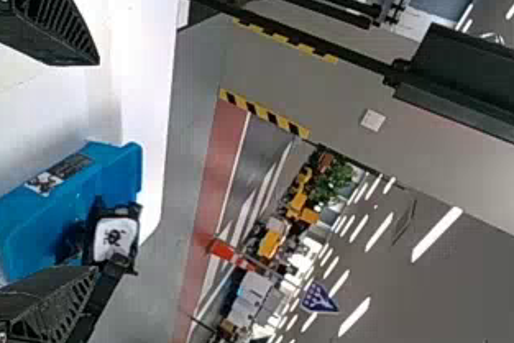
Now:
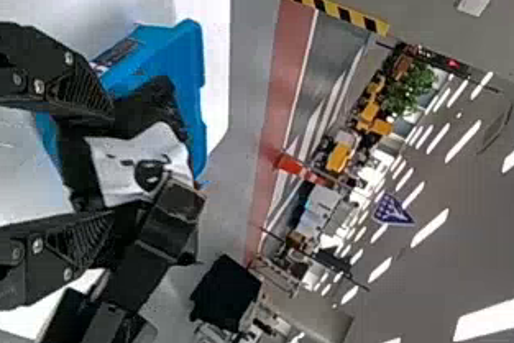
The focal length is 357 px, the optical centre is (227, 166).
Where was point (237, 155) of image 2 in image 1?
[169, 239]
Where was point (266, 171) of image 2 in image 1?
[198, 257]
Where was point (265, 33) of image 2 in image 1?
[202, 127]
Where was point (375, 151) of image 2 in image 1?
[304, 238]
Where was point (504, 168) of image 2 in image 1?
[413, 258]
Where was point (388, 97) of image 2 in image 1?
[315, 188]
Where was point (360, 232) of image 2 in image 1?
[291, 321]
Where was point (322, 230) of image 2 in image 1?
[254, 319]
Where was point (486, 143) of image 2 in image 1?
[398, 234]
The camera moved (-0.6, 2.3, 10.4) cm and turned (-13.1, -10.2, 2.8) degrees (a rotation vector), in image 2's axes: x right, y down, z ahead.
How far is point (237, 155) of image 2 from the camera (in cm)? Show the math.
In image 1: (169, 239)
Lens distortion: small
With the camera's turn undone = (169, 239) rotated by (13.1, 10.2, -2.8) degrees = (235, 157)
Shift in x = 235 - 237 = -2 px, too small to triangulate
Estimated depth ≈ 355.5 cm
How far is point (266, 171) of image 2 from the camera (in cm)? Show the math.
In image 1: (198, 257)
Lens distortion: small
With the camera's turn undone = (198, 257) rotated by (13.1, 10.2, -2.8) degrees = (264, 173)
Shift in x = 264 - 266 = -2 px, too small to triangulate
Estimated depth ≈ 482.1 cm
